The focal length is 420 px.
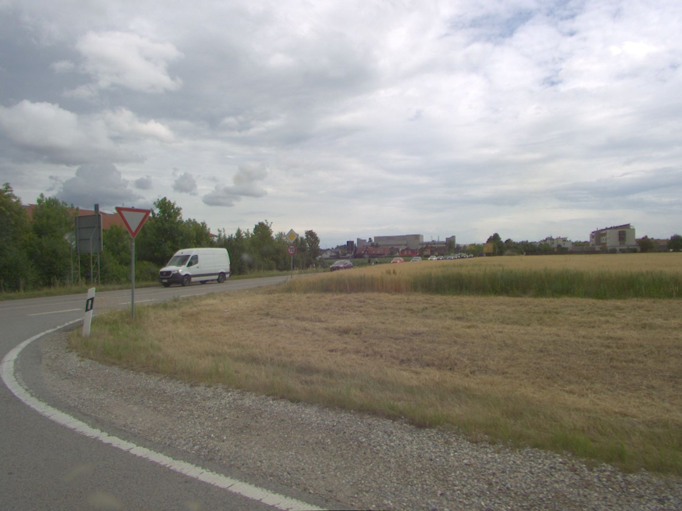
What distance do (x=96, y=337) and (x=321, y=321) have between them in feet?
16.2

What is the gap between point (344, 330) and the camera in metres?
9.10

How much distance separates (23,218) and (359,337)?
31919 millimetres

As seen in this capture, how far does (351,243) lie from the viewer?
223ft

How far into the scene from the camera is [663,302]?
12886 mm

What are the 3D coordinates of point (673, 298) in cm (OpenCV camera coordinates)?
(1139, 143, 1424)

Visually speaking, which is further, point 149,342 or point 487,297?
point 487,297

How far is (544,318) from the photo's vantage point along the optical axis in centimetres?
1049

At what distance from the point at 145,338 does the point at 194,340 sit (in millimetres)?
1188

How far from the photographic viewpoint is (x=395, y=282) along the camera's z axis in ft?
58.5

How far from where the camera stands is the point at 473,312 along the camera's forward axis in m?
12.1

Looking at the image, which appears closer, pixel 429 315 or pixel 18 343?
pixel 18 343

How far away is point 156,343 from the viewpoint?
25.3ft

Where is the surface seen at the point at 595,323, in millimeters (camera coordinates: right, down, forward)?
(6043, 1556, 9866)

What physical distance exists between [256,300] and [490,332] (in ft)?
28.0

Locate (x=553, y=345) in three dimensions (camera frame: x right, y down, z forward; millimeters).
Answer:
(3882, 1590, 7582)

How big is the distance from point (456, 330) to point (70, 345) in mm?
7684

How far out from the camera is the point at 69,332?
8749mm

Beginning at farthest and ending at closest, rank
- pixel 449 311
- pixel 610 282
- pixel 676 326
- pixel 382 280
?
pixel 382 280
pixel 610 282
pixel 449 311
pixel 676 326

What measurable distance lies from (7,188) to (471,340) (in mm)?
34779

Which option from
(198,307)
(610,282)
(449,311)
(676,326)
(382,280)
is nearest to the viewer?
(676,326)

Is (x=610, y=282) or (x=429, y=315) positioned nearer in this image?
(x=429, y=315)

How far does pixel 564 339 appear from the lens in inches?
326
